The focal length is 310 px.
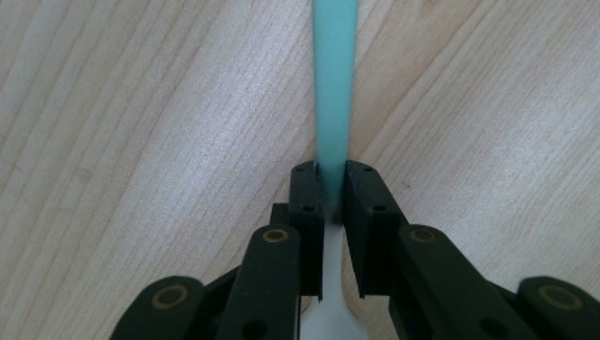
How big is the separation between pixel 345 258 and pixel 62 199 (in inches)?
4.09

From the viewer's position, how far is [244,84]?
104mm

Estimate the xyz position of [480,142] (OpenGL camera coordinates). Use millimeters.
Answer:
(62, 10, -106)

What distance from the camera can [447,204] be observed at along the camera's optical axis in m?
0.110

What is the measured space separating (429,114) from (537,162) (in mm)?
42

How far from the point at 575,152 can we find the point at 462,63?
51 mm

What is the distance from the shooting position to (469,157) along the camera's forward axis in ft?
0.351

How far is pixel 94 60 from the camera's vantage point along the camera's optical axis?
0.104 meters

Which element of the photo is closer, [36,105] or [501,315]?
[501,315]

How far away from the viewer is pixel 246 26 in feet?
0.332

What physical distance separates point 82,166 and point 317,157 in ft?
0.278

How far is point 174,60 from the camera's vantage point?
0.103 meters

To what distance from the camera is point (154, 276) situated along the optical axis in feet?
0.382

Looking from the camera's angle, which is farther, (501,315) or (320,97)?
(320,97)

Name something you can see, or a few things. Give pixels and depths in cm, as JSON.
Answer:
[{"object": "teal stick", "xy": [333, 85], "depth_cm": 8.5}]

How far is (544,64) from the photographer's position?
4.00 inches

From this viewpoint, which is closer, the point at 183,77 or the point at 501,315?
the point at 501,315

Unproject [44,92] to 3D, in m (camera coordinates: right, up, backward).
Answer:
(-0.089, 0.027, -0.105)
